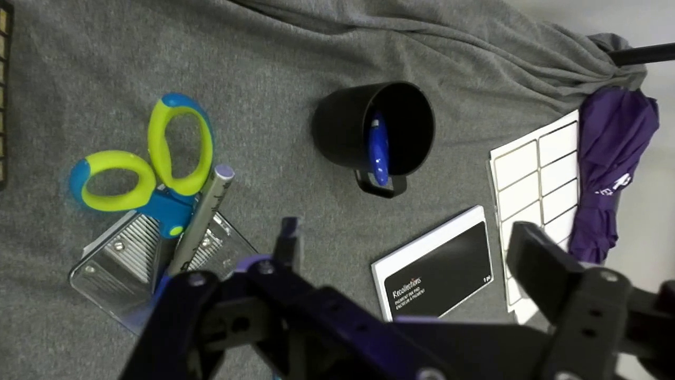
which of the spot at <272, 205> and the spot at <382, 184> does the camera see from farther away
spot at <272, 205>
Is the distance from the camera to the spot at <422, 305> smaller than the distance from the camera to the spot at <289, 28>? Write 1 for yes and 0 for no.
0
Estimate how far from the lens the spot at <313, 104> is. In m, please.
0.41
